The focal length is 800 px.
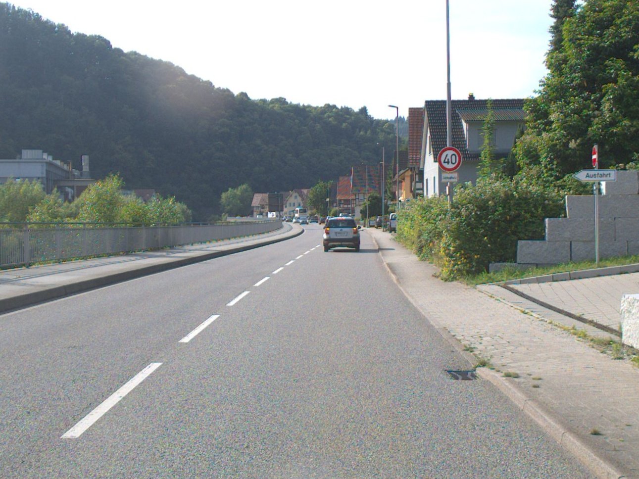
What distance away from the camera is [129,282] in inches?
783

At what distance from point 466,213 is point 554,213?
2.07 metres

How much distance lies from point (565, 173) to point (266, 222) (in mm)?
59654

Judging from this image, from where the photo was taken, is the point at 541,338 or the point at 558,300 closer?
the point at 541,338

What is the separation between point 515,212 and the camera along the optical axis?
19.0 m

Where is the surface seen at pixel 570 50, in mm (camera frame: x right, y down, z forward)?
(6934, -4980, 21926)

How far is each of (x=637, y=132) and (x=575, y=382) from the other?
48.1 feet

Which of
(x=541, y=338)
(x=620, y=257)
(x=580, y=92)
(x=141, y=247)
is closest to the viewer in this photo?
(x=541, y=338)

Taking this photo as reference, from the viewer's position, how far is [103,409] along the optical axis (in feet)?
21.4

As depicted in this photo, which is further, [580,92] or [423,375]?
[580,92]

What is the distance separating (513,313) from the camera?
12.5m

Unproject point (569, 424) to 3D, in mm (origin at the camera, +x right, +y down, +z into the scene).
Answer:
(1825, 1283, 5848)

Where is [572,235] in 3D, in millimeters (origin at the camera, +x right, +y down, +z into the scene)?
(5779, -80, 18216)

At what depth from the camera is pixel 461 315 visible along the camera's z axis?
1275 centimetres

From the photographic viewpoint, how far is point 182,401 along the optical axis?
6.80m

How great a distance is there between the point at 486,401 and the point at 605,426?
1404mm

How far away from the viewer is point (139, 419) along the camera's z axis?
6.21 m

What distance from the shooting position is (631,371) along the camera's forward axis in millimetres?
7587

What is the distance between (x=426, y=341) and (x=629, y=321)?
2.64 m

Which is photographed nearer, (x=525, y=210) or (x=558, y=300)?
(x=558, y=300)

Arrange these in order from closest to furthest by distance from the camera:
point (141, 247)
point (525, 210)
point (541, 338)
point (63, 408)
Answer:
point (63, 408) → point (541, 338) → point (525, 210) → point (141, 247)

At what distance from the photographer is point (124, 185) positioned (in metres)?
32.1

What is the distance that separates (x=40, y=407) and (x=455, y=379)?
152 inches
